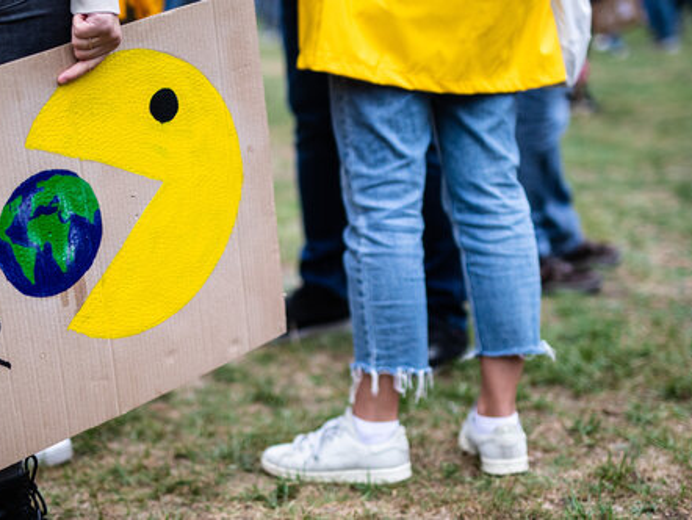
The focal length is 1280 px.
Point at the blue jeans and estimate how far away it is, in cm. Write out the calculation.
Location: (396, 221)
Endpoints: (409, 93), (428, 371)
Size in pixels = sqrt((428 - 409)^2 + (371 - 93)^2) = 279 px
Real size: about 47.2 cm
Depth = focal length * real size / size in pixels = 1280 * 47.2 / 279 = 216.5 cm
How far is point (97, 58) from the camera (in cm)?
186.6
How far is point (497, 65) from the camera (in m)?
2.092
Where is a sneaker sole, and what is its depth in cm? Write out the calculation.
Location: (345, 475)
Endpoints: (263, 469), (410, 476)
Size in pixels = sqrt((410 - 263)^2 + (476 - 469)^2) = 147 px
Real size: about 25.4 cm
Depth = focal length * real size / size in pixels = 1280 * 25.4 / 147 = 221.2 cm
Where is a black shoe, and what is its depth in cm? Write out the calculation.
Location: (315, 310)
Endpoints: (285, 312), (348, 307)
Size in pixels = sqrt((348 - 285)^2 + (312 - 307)^2) = 63 px
Real size: about 14.4 cm
Depth = focal length * real size / size in pixels = 1280 * 14.4 / 63 = 292.6 cm
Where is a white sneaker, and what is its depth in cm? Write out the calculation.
Location: (340, 456)
Endpoints: (262, 456), (409, 458)
Size in pixels = sqrt((409 - 262)^2 + (458 - 456)^2) = 147 px
Real size: about 25.5 cm
Depth = focal length * real size / size in pixels = 1280 * 25.5 / 147 = 222.0 cm
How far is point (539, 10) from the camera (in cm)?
209.5
